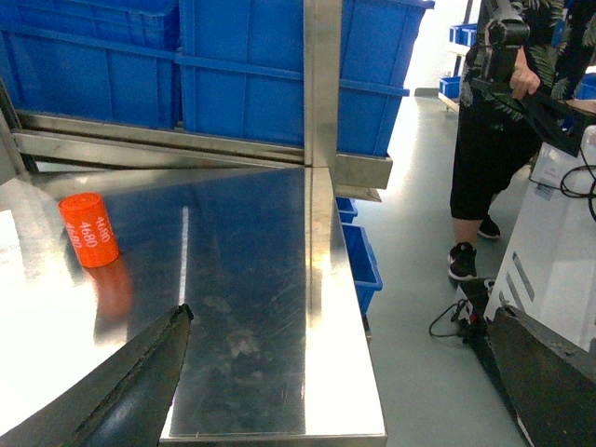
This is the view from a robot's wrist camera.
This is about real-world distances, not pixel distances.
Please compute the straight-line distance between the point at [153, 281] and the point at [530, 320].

Around 17.0 in, point to point.

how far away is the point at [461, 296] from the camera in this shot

It's roughly 64.5 in from the lens.

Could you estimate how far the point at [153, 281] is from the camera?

Around 17.7 in.

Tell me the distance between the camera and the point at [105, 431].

It's 2.7 in away.

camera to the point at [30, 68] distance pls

Depth: 30.9 in.

